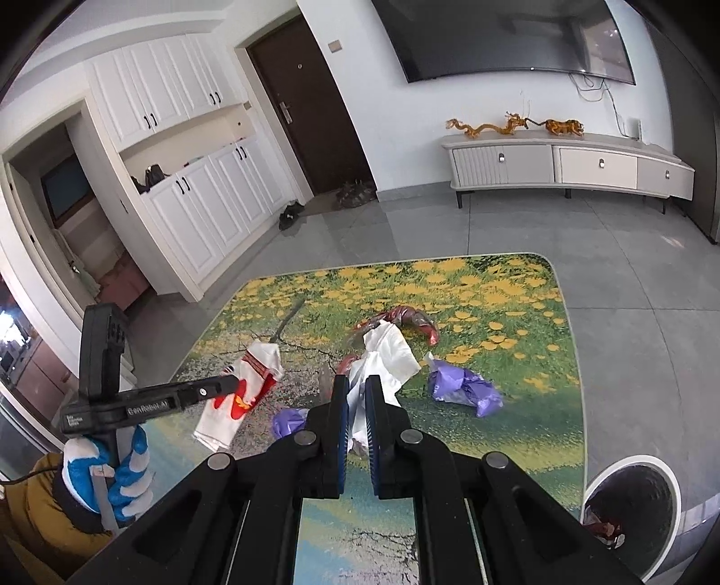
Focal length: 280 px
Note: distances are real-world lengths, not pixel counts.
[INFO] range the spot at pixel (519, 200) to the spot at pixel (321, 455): 1.76 meters
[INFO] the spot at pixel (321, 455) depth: 0.08 meters
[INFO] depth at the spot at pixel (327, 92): 1.90 meters
